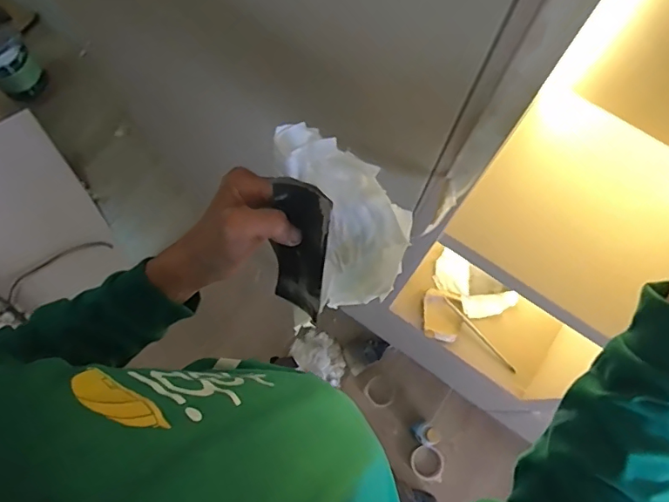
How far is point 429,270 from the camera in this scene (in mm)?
1054

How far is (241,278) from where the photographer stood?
1.647 meters

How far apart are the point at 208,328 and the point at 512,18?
1.570m

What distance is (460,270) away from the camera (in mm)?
1049

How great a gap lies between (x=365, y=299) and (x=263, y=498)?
18.9 cm

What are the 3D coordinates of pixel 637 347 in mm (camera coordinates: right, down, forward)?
(182, 58, 297)

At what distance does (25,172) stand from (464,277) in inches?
50.68

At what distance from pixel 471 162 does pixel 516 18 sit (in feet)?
0.502

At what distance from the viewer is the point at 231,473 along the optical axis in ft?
0.987

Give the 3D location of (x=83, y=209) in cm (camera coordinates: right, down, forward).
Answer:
(-78.7, -13.0, 155.2)

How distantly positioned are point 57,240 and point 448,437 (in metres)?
1.326

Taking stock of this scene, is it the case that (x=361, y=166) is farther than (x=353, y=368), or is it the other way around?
(x=353, y=368)

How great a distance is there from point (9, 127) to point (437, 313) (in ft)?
4.240

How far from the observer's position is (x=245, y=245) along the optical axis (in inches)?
14.91

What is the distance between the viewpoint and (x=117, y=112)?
164.0 cm

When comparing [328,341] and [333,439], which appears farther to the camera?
[328,341]

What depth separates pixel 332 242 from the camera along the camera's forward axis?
1.326 feet

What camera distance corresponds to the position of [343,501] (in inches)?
14.24

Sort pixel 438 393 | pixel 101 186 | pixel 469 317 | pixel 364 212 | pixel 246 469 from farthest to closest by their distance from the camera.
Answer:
1. pixel 101 186
2. pixel 438 393
3. pixel 469 317
4. pixel 364 212
5. pixel 246 469

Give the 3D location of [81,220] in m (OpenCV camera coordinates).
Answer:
(-0.792, -0.094, 1.553)

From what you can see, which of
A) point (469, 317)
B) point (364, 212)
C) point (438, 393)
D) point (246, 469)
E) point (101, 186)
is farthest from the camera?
point (101, 186)

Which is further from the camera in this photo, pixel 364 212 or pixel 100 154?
pixel 100 154

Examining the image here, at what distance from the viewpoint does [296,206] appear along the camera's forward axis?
15.15 inches
